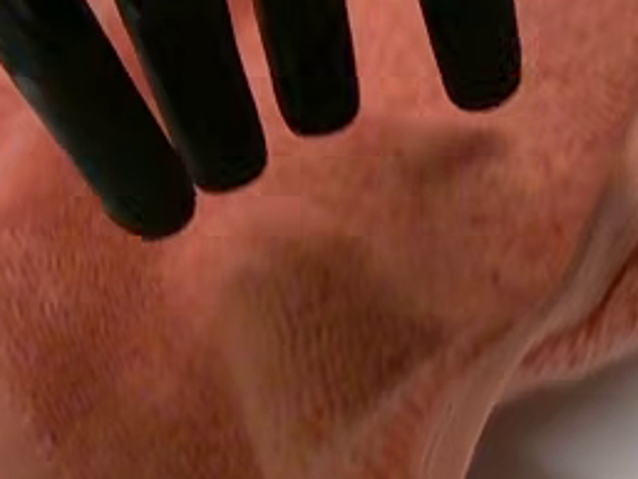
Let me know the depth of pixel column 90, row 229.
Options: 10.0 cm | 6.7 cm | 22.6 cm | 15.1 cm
22.6 cm
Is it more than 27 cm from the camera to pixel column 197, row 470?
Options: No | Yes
No
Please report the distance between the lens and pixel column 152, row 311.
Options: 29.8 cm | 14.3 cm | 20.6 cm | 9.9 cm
20.6 cm
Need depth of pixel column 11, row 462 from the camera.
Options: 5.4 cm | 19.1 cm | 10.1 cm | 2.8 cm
19.1 cm
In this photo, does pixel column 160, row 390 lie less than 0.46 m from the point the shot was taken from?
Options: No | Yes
Yes
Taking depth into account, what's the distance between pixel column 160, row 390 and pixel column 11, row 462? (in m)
0.031 m
